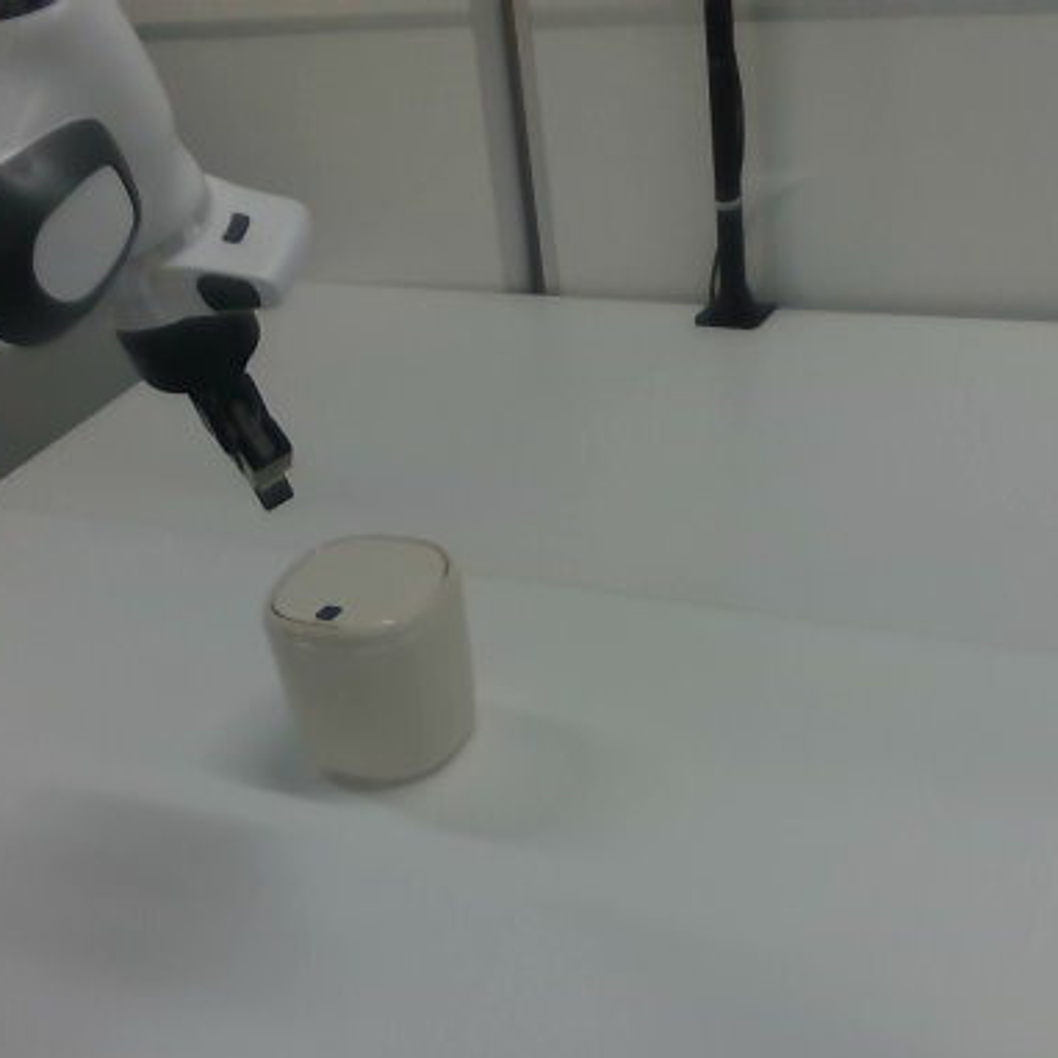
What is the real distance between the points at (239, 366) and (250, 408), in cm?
2.8
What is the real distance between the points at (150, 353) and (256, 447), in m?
0.080
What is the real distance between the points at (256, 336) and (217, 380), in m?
0.036
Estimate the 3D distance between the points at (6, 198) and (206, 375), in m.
0.195
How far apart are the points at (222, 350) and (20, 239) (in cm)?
18.4
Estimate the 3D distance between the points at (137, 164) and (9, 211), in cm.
9.2
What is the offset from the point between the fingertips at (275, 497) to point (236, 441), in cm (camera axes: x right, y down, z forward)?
-1.5, -2.7, -6.3
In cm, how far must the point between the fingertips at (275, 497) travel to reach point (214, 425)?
9.3
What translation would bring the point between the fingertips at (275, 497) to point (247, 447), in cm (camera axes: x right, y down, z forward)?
-0.4, -1.9, -9.5
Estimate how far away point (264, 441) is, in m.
0.962
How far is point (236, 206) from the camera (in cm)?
89.1
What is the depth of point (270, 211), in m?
0.890
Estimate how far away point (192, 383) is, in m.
0.940
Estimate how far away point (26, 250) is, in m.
0.764
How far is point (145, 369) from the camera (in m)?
0.942
